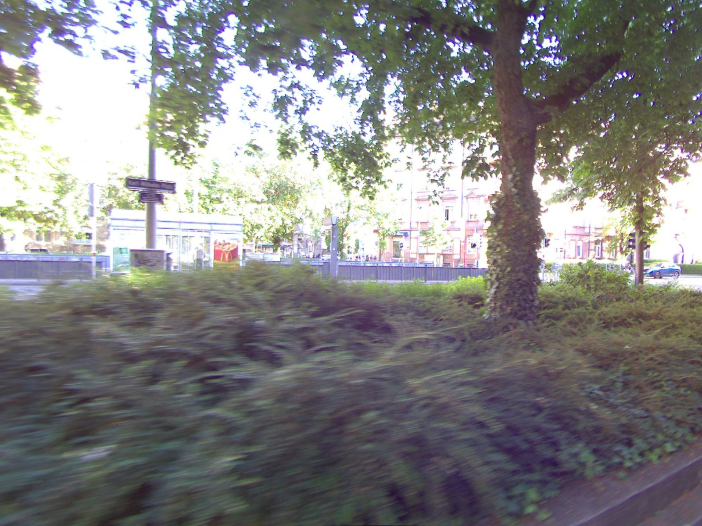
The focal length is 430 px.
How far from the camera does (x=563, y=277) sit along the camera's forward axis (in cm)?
1303

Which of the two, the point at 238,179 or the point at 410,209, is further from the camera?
the point at 410,209

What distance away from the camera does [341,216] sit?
39.2 metres

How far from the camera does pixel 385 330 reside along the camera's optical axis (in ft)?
16.2

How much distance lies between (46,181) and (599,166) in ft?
124

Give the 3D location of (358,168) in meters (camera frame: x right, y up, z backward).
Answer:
(0.21, 2.28, -10.79)

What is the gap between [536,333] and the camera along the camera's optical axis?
4791 mm

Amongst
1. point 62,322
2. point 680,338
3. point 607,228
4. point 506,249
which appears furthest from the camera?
point 607,228

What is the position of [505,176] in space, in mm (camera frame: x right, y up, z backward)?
(2150, 1160, -5883)

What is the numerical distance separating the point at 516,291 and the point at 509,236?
710mm

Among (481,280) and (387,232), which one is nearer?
(481,280)

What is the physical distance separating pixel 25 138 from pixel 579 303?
37904 millimetres

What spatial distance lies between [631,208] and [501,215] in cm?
988

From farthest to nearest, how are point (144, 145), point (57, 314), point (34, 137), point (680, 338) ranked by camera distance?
1. point (34, 137)
2. point (144, 145)
3. point (680, 338)
4. point (57, 314)

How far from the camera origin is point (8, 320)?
111 inches

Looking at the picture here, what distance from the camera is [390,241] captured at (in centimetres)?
5498

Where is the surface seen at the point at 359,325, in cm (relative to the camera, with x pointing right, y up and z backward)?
(10, -66, -474)

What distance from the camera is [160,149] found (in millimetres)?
7856

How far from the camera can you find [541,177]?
761 cm

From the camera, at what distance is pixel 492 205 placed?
5.91 meters

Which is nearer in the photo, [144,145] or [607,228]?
[144,145]

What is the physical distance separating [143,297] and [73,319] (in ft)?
1.73

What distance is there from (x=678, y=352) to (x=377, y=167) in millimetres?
7527
